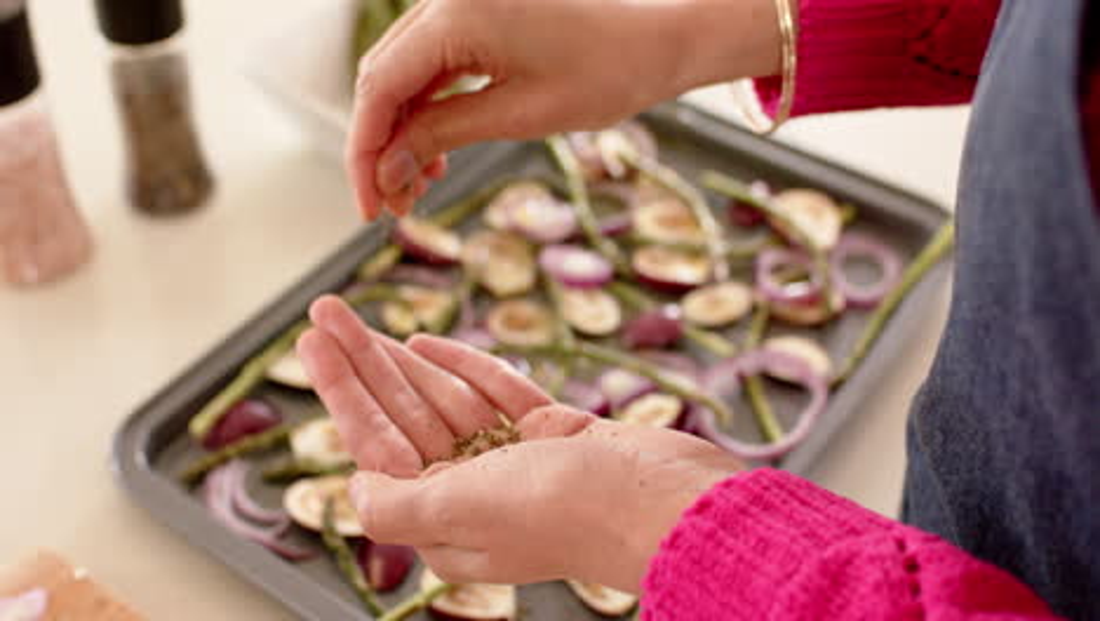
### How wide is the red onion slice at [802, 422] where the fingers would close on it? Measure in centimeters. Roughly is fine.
6

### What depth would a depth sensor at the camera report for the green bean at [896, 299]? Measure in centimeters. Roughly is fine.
104

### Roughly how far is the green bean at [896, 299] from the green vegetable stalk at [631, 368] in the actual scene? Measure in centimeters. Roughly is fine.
16

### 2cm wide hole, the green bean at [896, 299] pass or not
Yes

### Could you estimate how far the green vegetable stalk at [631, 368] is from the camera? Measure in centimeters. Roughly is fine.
101

